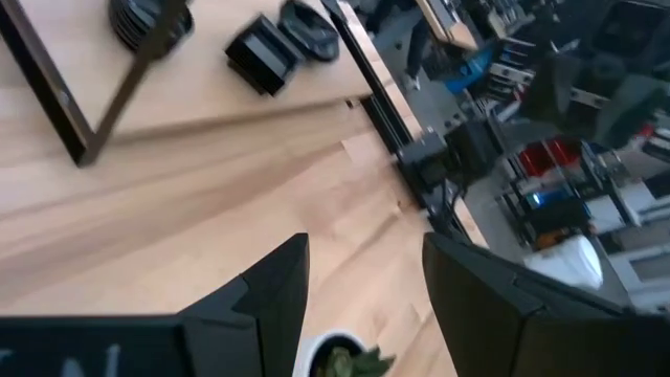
**Need depth of the point at column 353, row 105 from the camera. In centimetres, please. Just the number.**
57.2

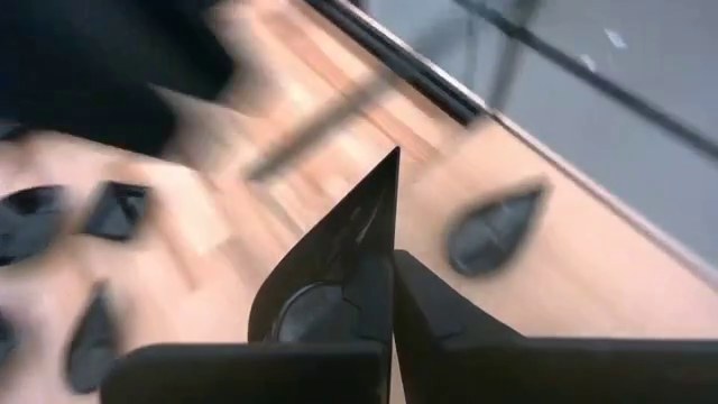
**Need depth of the point at column 378, row 82 from the camera. In centimetres, please. Just the number.**
42.4

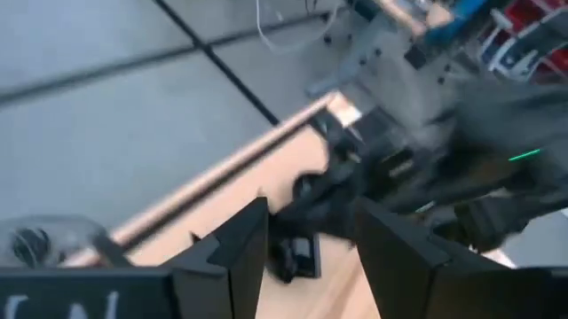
**Need depth of the point at column 108, row 93 from the camera. In centimetres, please. Just the number.**
140.9

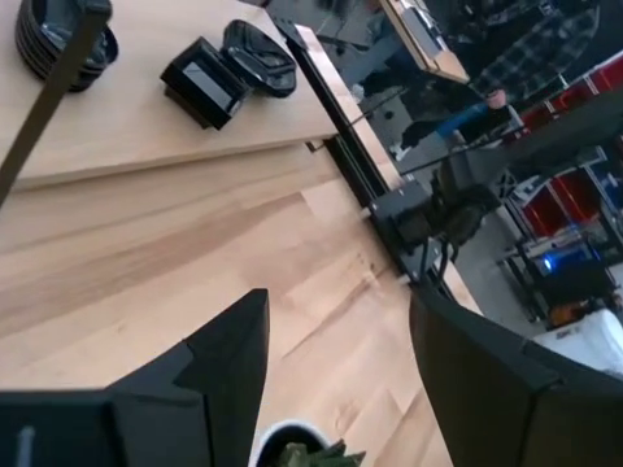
**Need depth of the point at column 257, row 275 from the camera. In centimetres, please. Just the number.**
39.8

